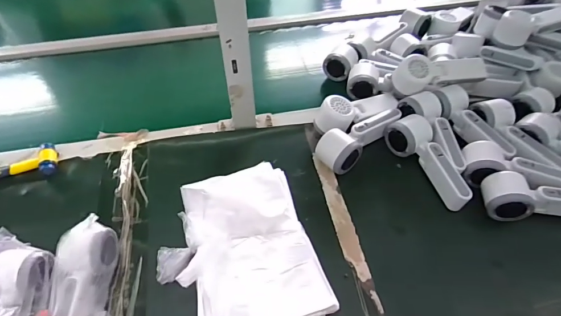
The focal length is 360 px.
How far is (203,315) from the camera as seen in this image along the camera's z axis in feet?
1.30

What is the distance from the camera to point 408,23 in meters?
0.78

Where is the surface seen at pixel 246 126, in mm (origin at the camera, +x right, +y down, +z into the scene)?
(-59, -53, 610)

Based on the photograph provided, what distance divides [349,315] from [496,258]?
0.22m

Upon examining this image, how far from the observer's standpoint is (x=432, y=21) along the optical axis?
2.588 feet

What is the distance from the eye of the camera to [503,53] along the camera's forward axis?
0.67 metres

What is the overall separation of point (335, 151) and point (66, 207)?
422 millimetres

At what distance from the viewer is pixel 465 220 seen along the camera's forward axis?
520 mm

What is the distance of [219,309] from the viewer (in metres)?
0.39

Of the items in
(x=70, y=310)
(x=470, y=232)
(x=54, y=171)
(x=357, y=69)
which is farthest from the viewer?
(x=357, y=69)

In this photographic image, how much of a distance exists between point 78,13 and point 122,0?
213 mm

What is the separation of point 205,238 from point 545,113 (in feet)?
1.89

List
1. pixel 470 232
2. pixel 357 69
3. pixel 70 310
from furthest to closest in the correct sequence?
pixel 357 69 → pixel 470 232 → pixel 70 310

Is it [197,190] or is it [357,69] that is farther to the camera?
[357,69]

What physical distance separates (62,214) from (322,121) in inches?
17.01

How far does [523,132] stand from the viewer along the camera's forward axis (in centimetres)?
56.9

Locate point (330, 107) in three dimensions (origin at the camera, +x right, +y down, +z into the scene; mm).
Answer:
(82, -82, 585)

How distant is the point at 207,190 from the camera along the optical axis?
0.45 metres

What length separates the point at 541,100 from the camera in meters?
0.60

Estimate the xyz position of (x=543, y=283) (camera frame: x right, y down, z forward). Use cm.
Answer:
(33.2, 15.8, 45.3)

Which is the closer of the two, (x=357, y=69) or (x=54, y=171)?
(x=54, y=171)

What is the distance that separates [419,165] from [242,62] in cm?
32.5

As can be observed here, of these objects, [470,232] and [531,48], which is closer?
[470,232]
